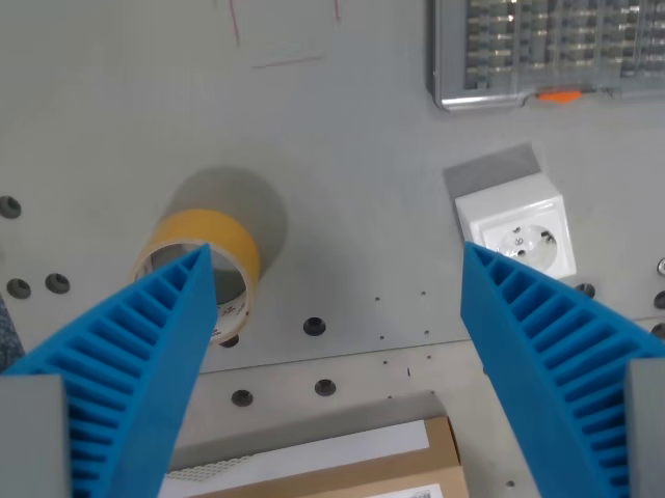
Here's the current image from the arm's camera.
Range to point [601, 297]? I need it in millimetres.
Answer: 494
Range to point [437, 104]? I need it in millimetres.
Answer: 411
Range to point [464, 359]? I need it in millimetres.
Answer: 515
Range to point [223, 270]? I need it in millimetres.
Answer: 476
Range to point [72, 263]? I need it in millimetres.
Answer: 469
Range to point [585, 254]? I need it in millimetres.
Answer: 476
